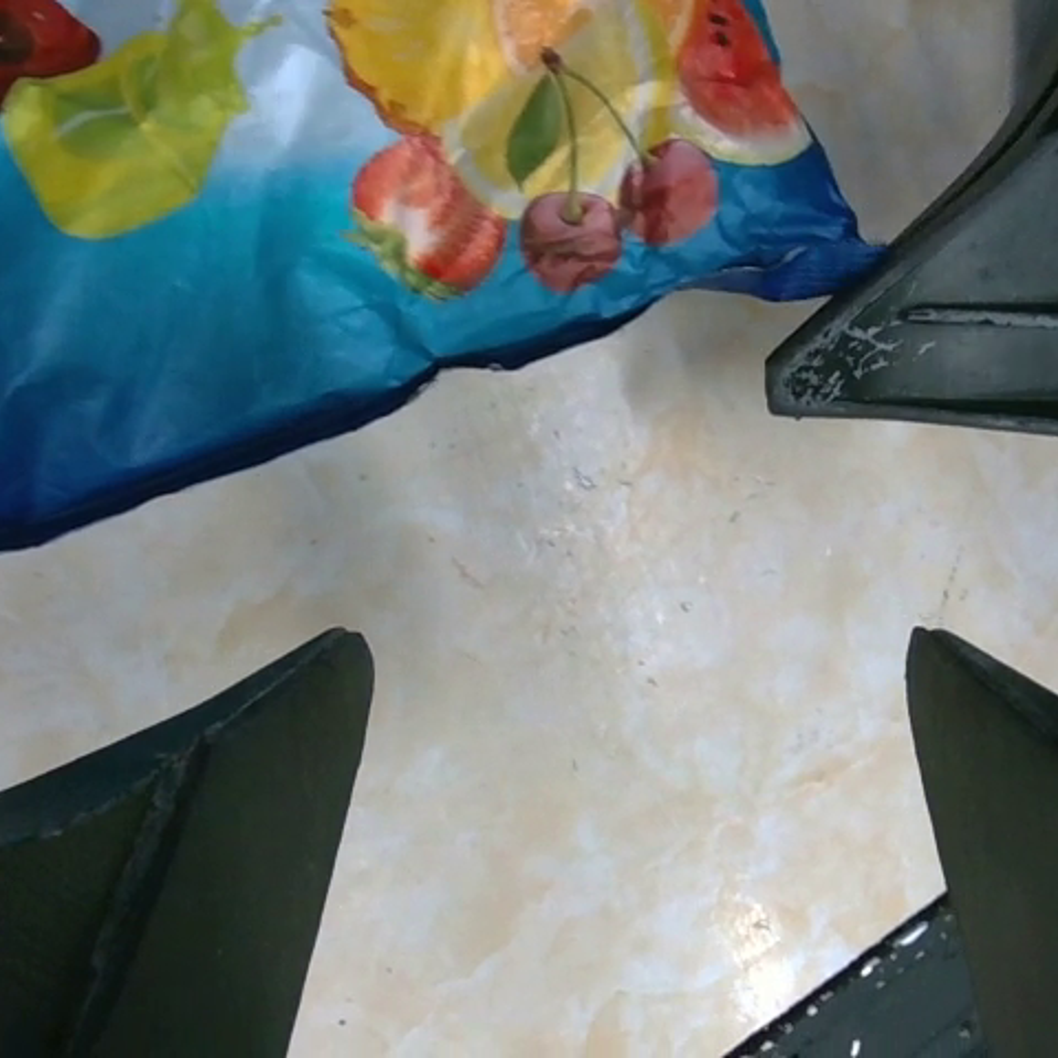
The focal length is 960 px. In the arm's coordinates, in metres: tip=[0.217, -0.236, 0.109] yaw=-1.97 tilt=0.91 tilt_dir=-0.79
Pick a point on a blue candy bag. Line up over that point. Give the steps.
Blue candy bag: pixel (214, 210)
Spot straight below the gripper: (463, 590)
Offset right in the image ≈ -0.058 m
Offset up in the image ≈ 0.072 m
Image right, in the arm's axes = (cos(yaw), sin(yaw)) = (cos(-1.97), sin(-1.97)) = (-0.389, -0.921)
Image up, in the arm's axes = (-sin(yaw), cos(yaw)) = (0.921, -0.389)
Move = offset right × image right + offset up × image up = -0.058 × (-0.389, -0.921) + 0.072 × (0.921, -0.389) = (0.089, 0.025) m
Goal = tip + move = (0.217, -0.236) + (0.089, 0.025) = (0.306, -0.211) m
Length of the move = √(0.089² + 0.025²) = 0.092 m
Lined up before the move (within 0.02 m)? 0.092 ≥ 0.02, so no
